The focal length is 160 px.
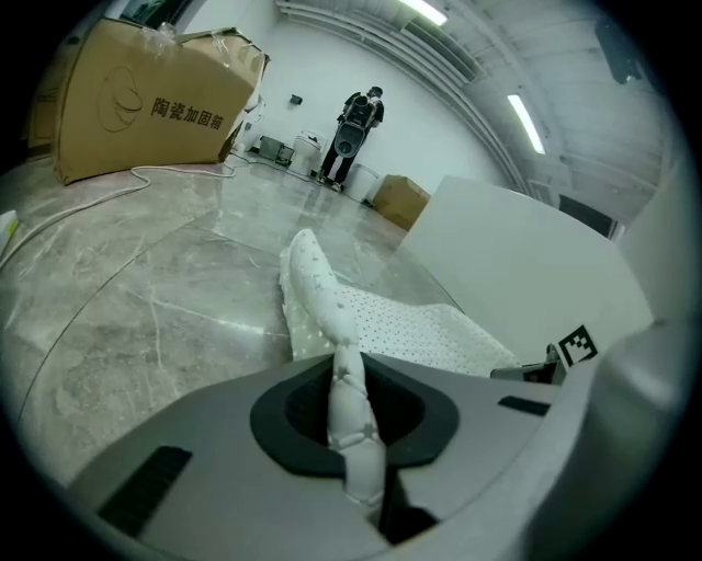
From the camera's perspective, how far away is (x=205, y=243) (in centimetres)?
22.6

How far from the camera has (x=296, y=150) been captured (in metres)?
1.716

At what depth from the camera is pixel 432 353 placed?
0.744ft

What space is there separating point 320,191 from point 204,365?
1.452 metres

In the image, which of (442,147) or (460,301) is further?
(442,147)

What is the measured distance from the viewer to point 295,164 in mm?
1835

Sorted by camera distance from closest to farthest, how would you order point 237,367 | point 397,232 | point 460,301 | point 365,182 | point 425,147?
point 237,367, point 460,301, point 397,232, point 365,182, point 425,147

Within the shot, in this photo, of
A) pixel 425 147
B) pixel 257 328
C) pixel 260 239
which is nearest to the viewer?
pixel 257 328

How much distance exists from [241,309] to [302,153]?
88.20 inches

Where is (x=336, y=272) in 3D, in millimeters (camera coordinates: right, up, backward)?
(-26, 7, -364)

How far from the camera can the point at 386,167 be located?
2.547 metres

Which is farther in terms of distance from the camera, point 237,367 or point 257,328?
point 257,328

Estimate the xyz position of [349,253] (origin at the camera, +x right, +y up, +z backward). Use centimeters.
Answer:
(0.5, 6.5, -49.1)

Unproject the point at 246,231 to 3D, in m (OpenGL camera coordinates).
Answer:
(-0.216, 0.093, -0.315)

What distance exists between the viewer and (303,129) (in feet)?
6.677

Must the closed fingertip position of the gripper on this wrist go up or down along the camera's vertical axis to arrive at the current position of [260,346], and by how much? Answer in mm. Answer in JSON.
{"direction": "down", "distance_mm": 23}

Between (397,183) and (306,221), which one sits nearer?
(306,221)

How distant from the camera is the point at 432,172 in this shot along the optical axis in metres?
2.646

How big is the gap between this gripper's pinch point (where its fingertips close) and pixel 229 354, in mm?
128

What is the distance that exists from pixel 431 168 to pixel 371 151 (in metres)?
1.207

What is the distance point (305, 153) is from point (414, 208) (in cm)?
166.7

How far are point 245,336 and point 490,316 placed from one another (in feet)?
2.446

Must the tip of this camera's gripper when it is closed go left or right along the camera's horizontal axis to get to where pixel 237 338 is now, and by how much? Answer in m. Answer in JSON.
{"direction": "left", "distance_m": 0.124}

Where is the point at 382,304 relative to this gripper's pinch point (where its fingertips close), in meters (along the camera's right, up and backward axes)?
(0.052, 0.003, -0.172)

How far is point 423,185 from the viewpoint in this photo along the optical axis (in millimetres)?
2789

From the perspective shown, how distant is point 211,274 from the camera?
18.9 centimetres

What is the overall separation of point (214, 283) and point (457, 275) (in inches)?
33.57
